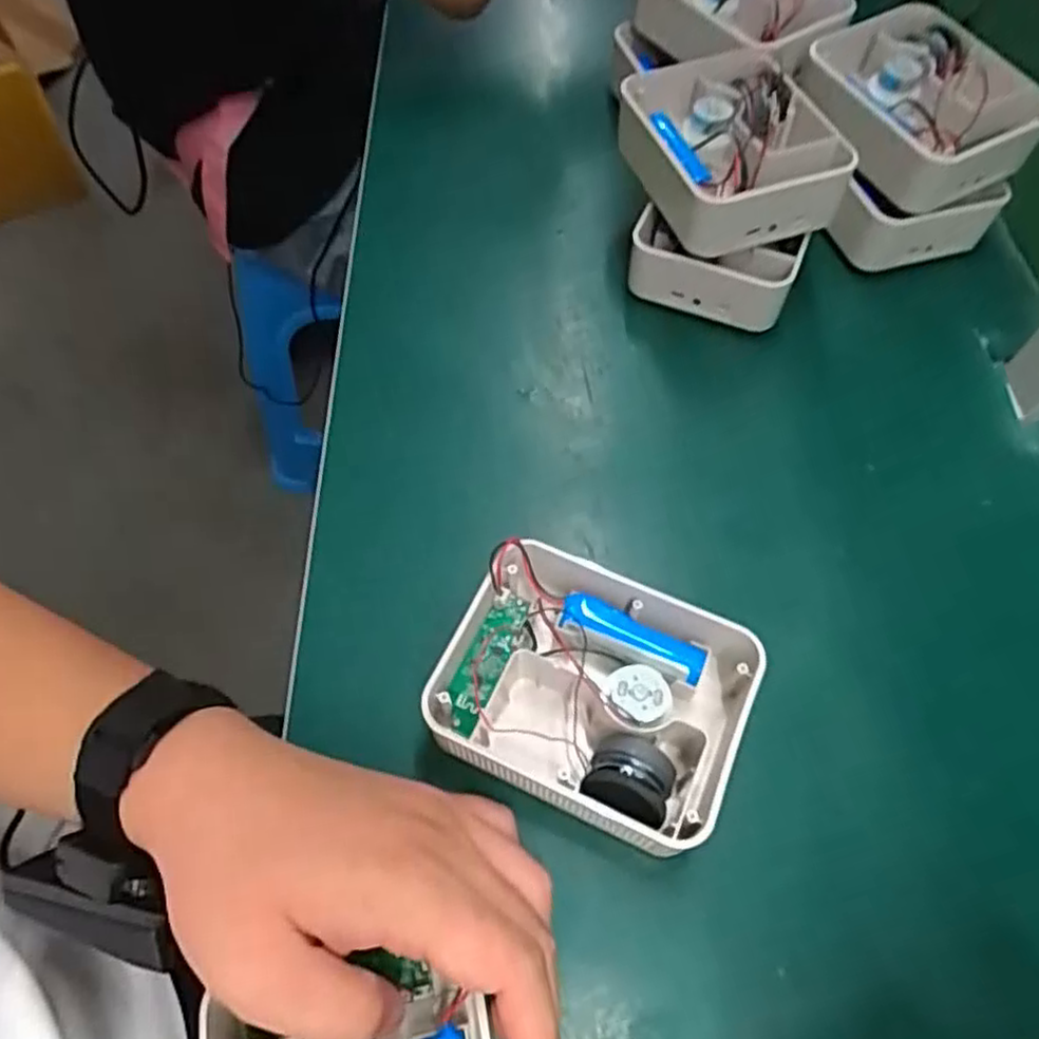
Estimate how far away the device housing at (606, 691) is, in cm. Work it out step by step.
Edges: (459, 622), (735, 761)
Real size ~ 13.9 cm
Size in pixels = sqrt((735 - 459)**2 + (761 - 622)**2) = 309 px
Focal length ~ 760 px
Distance = focal length * real size / size in pixels = 760 * 13.9 / 309 = 34.2 cm
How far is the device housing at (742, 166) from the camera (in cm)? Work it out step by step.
Edges: (635, 176), (833, 124)
Real size ~ 12.4 cm
Size in pixels = sqrt((833 - 635)**2 + (176 - 124)**2) = 205 px
Distance = focal length * real size / size in pixels = 760 * 12.4 / 205 = 46.0 cm
